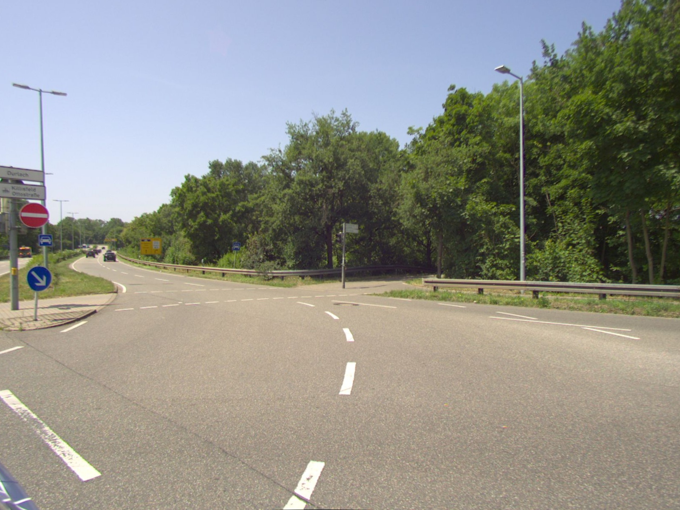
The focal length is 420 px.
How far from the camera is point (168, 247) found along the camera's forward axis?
5928 cm

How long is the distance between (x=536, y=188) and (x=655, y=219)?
9952 mm

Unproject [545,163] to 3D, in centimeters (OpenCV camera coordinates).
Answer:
(1212, -527, 2552)

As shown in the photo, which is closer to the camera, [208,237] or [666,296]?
[666,296]

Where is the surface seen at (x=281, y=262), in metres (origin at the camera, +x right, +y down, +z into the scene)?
(-4.28, 0.55, 31.14)

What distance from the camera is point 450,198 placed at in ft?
65.1

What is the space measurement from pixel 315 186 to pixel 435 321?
673 inches

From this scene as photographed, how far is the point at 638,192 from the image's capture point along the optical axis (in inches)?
555

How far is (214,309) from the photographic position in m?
12.9

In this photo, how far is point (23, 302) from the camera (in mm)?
14931

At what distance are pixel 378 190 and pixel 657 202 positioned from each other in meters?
15.1

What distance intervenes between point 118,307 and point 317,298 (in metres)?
7.49

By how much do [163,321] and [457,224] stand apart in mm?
14557

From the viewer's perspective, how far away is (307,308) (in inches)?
514

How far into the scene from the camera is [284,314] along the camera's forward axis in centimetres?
1167

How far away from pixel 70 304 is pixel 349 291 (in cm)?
1239

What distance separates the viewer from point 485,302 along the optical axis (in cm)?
1497

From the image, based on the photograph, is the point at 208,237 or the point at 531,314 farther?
the point at 208,237

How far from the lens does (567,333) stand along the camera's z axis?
8586 mm

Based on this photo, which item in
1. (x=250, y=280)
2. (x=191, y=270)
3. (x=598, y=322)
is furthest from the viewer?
(x=191, y=270)

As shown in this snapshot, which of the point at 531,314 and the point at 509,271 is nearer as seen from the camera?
the point at 531,314

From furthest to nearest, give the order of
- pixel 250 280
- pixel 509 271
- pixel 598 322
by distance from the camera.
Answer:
1. pixel 250 280
2. pixel 509 271
3. pixel 598 322

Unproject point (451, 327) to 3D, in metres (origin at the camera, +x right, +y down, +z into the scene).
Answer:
(2.46, 1.55, 9.44)
